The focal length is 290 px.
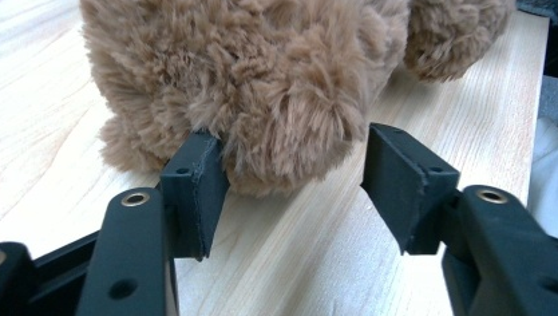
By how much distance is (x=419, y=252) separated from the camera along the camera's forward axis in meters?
0.08

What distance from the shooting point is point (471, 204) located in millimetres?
68

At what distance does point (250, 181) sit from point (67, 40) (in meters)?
0.24

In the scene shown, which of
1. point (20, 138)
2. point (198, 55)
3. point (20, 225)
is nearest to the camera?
point (198, 55)

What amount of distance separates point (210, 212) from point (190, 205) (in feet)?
0.04

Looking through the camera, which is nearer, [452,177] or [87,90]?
[452,177]

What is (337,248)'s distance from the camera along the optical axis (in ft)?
0.47

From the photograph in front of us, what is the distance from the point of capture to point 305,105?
93 mm

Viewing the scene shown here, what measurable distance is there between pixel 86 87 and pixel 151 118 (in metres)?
0.13

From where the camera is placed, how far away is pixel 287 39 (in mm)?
92

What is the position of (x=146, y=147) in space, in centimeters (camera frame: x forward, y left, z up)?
(12.8, 5.9, 0.4)

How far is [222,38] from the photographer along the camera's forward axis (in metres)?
0.09

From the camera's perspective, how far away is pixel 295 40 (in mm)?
91

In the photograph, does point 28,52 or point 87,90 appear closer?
point 87,90

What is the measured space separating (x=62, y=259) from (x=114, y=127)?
0.09 metres

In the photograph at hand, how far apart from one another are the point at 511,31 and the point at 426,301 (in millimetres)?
271

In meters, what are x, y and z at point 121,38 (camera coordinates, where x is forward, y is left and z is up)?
(0.100, 0.055, 0.042)

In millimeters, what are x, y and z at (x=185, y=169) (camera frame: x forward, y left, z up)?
(79, 25, -3)

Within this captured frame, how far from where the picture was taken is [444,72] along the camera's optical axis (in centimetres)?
18.4

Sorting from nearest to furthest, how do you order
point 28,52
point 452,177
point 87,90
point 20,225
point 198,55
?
point 452,177 < point 198,55 < point 20,225 < point 87,90 < point 28,52

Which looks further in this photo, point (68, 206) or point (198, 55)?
point (68, 206)

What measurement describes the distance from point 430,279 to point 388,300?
2.4 cm

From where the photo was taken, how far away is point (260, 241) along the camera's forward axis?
144 millimetres
